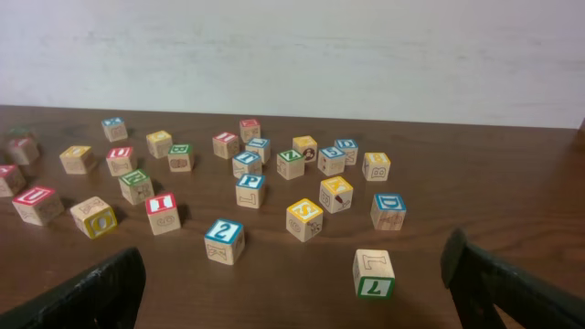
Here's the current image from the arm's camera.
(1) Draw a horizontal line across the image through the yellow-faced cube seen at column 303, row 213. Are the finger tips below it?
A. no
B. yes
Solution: B. yes
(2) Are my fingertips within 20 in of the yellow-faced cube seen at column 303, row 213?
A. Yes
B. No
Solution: A. Yes
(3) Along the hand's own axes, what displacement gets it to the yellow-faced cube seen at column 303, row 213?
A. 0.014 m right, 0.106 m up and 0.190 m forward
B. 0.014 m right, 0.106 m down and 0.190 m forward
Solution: B. 0.014 m right, 0.106 m down and 0.190 m forward
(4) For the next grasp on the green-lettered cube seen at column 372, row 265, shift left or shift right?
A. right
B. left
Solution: A. right
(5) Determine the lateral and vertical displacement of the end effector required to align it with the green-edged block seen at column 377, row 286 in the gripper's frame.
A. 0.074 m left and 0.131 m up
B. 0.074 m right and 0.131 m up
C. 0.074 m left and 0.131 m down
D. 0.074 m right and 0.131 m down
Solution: D. 0.074 m right and 0.131 m down
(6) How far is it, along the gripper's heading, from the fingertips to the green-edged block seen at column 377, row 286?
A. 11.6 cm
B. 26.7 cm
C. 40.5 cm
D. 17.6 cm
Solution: A. 11.6 cm
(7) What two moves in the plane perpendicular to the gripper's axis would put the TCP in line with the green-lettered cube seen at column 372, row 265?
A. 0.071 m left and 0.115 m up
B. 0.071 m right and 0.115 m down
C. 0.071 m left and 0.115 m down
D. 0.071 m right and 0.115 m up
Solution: B. 0.071 m right and 0.115 m down
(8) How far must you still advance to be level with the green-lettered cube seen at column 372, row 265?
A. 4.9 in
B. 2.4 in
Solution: A. 4.9 in
